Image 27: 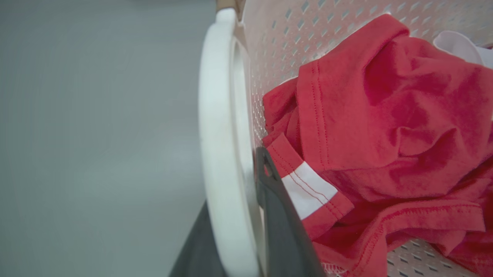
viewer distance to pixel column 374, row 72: 5 inches.
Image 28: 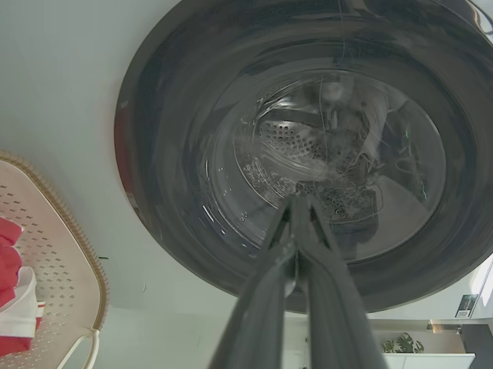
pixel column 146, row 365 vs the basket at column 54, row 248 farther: Pixel column 146, row 365.
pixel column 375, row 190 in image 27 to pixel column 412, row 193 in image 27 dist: 1 inch.
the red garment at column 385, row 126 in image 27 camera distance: 5 inches.
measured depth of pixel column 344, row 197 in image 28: 17 inches.
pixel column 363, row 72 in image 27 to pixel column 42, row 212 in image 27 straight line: 21 inches.
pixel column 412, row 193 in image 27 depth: 5 inches.
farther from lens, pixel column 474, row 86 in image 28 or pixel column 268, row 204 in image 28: Pixel column 268, row 204 in image 28.
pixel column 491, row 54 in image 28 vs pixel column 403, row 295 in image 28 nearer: Pixel column 491, row 54 in image 28.
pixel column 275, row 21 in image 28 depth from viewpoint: 11 inches.
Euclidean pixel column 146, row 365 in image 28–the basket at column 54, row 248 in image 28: 21 inches.
